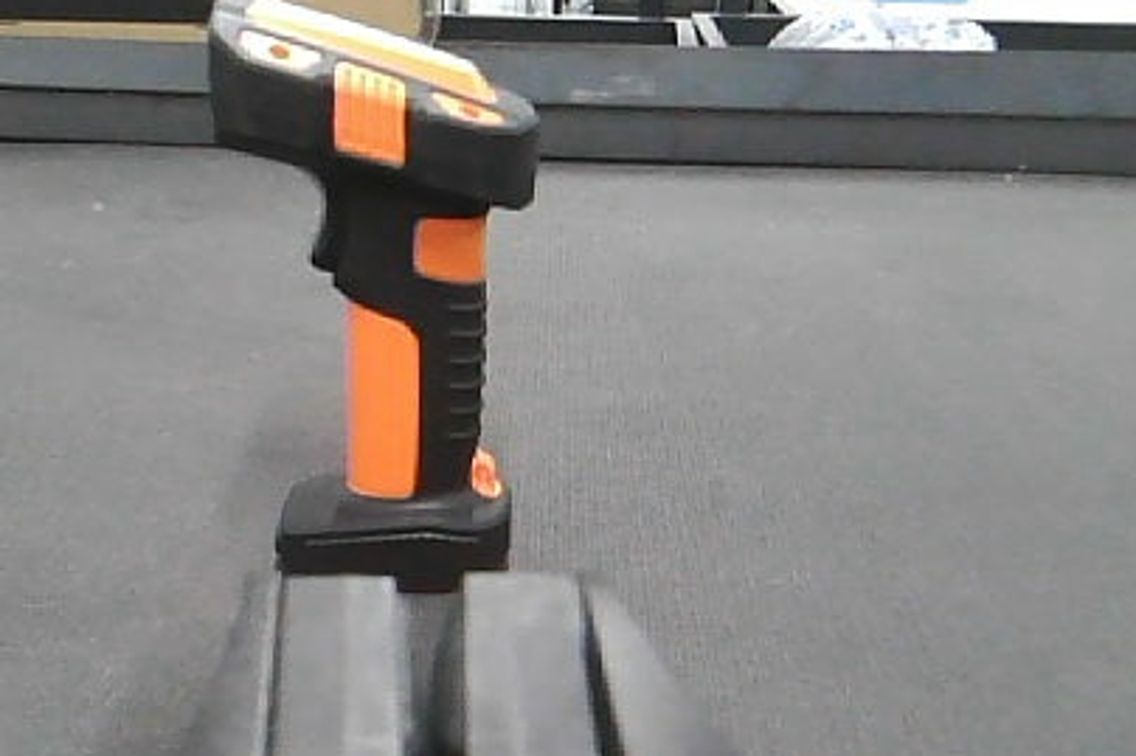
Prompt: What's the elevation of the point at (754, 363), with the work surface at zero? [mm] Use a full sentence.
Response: Measured up from the work surface, the point at (754, 363) is at 0 mm.

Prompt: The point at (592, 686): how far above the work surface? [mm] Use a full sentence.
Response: Relative to the work surface, the height of the point at (592, 686) is 185 mm.

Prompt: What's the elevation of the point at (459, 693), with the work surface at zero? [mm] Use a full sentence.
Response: Measured up from the work surface, the point at (459, 693) is at 186 mm.

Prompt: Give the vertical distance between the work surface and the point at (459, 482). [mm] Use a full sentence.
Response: The point at (459, 482) is 34 mm above the work surface.

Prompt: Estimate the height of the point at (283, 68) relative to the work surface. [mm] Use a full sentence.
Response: Measured up from the work surface, the point at (283, 68) is at 173 mm.

